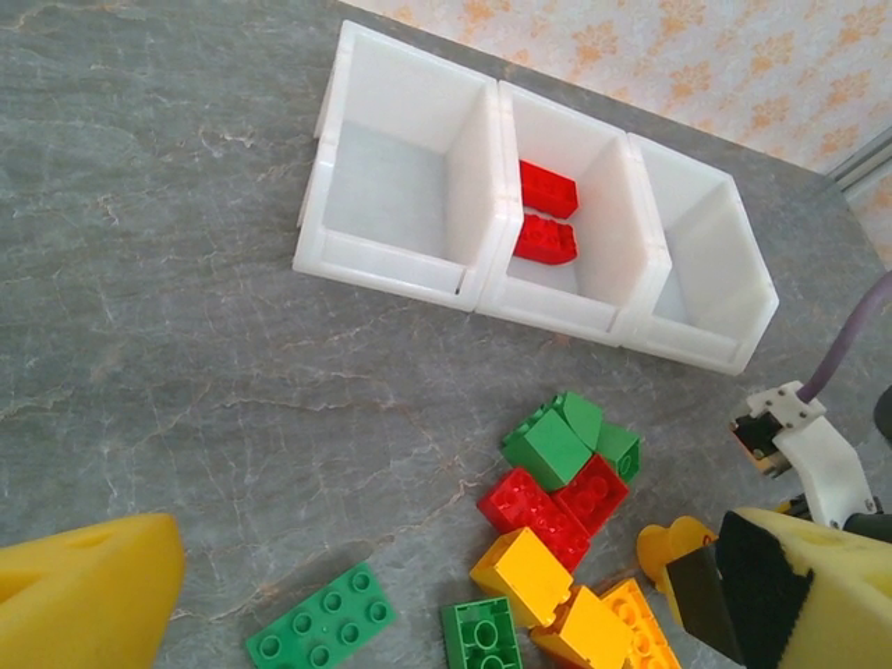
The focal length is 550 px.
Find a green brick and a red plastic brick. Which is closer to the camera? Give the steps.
Green brick: at (478, 627), depth ≈ 28.4 cm
Red plastic brick: at (547, 191), depth ≈ 46.3 cm
Comparison: 28.4 < 46.3
Closer: green brick
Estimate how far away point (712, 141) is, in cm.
69.9
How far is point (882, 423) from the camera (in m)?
0.218
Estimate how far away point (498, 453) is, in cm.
35.4
